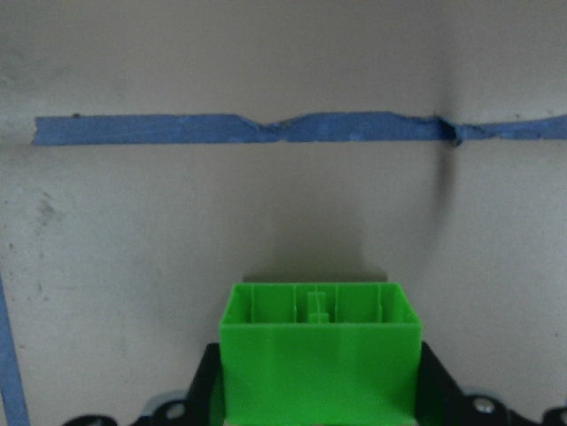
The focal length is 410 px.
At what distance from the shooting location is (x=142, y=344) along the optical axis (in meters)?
0.17

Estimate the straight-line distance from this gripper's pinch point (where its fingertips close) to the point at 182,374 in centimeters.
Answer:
5.6

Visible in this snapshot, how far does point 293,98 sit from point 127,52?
5.9cm

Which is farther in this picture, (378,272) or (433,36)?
(378,272)

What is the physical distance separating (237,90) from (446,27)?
7.2 centimetres

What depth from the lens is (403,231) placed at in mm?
153

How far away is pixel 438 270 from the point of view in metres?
0.16

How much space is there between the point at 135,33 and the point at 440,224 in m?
0.13

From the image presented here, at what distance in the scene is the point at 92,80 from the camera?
0.14m

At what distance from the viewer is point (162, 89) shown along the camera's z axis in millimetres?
142

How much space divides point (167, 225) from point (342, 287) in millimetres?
68

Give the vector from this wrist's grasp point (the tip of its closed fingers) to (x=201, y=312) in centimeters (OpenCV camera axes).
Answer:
(-4.5, -1.8, 0.3)

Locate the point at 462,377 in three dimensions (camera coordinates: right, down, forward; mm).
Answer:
(72, 67, 168)

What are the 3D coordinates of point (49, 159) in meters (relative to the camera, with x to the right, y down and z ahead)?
(-0.086, -0.019, 0.149)

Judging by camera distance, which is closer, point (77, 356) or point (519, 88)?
point (519, 88)

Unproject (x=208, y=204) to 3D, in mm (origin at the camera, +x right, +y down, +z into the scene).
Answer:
(-28, -3, 152)

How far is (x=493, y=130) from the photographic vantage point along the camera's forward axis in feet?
0.47

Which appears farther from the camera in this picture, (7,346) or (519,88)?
(7,346)

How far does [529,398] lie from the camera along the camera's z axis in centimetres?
16.9

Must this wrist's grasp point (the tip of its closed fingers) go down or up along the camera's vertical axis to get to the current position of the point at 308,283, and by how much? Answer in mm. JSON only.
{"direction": "up", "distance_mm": 30}

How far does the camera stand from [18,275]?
0.528ft

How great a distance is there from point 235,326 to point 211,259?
36 mm

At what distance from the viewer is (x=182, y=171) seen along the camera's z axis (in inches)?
5.87

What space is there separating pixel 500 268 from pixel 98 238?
153 millimetres

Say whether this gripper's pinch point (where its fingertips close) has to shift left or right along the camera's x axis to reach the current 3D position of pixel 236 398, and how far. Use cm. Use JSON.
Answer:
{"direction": "left", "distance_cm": 2.8}
